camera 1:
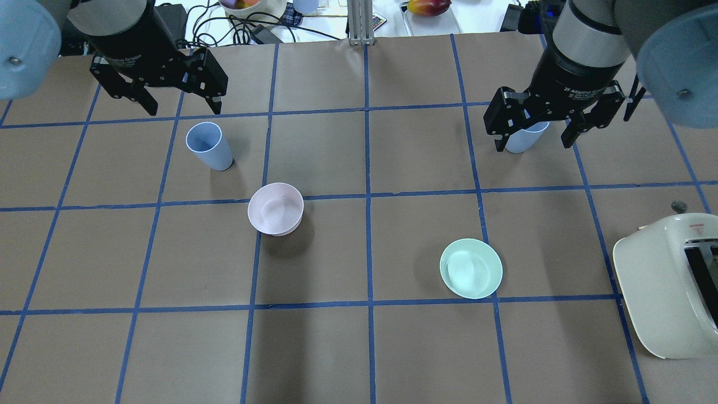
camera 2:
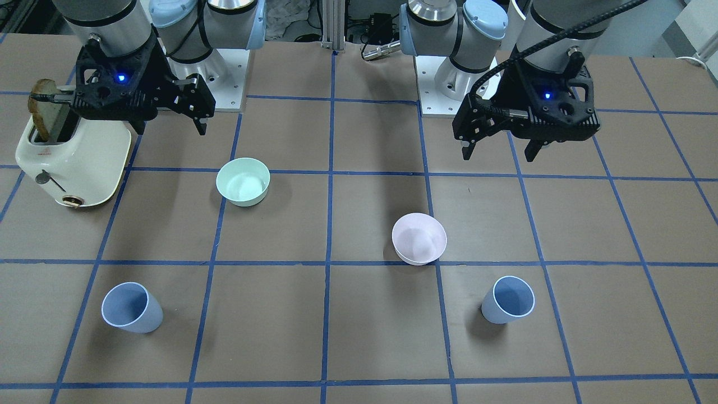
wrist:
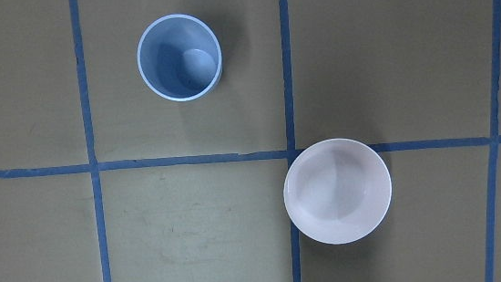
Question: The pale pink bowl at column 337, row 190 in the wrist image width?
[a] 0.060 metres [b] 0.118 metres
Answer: [b]

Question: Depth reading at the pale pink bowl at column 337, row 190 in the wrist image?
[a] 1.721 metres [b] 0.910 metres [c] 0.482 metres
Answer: [c]

